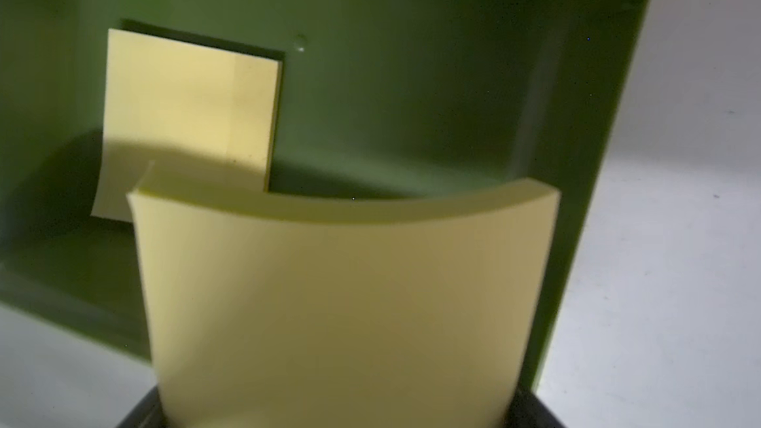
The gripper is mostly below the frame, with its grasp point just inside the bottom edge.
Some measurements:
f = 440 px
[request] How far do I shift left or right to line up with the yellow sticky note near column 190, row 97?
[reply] Left 5.9 centimeters.
